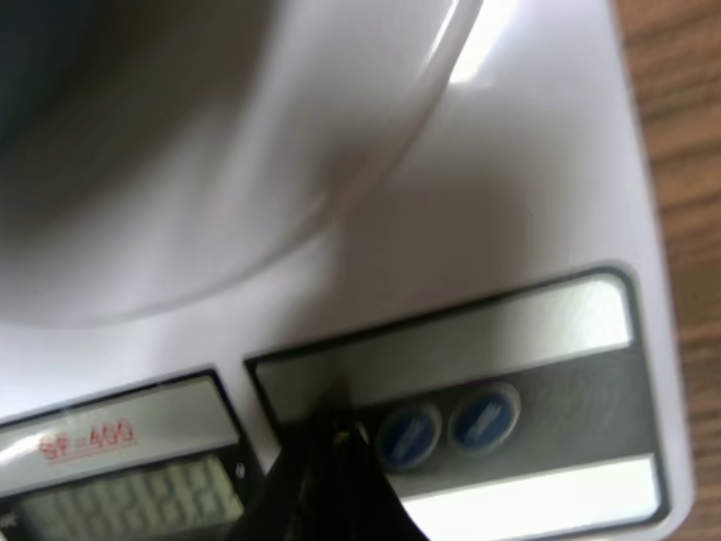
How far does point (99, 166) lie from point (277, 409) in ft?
0.185

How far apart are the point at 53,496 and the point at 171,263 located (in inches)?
2.51

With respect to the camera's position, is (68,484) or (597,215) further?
(68,484)

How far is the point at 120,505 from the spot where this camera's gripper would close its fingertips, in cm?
5.0

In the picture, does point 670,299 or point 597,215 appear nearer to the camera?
point 597,215

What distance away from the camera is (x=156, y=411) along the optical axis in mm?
95

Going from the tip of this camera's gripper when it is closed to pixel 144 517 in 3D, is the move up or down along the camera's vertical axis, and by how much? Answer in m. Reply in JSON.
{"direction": "down", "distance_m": 0.021}

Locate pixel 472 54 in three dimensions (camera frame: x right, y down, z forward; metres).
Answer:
(0.018, -0.035, 0.080)

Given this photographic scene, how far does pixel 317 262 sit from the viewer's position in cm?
8.6

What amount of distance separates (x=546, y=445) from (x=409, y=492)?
0.028m

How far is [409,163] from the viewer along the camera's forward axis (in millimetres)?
83

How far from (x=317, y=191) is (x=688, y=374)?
0.086 meters

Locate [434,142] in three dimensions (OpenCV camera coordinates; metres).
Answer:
(0.012, -0.021, 0.082)

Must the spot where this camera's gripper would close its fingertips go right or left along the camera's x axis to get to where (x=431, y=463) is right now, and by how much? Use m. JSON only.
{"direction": "right", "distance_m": 0.020}

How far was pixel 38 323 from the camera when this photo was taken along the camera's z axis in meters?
0.092

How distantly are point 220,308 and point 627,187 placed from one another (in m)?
0.072

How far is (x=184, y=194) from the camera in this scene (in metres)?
0.086

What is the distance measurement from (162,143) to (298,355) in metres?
0.046

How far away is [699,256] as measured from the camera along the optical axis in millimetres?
100

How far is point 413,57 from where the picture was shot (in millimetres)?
80

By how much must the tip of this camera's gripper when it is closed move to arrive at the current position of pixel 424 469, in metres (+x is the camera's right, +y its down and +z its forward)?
(0.019, 0.005, 0.001)

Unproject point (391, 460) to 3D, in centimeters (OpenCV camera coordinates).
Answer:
(0.6, 3.7, 9.6)

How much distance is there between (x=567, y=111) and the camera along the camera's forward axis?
0.080 m

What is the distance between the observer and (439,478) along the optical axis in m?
0.096
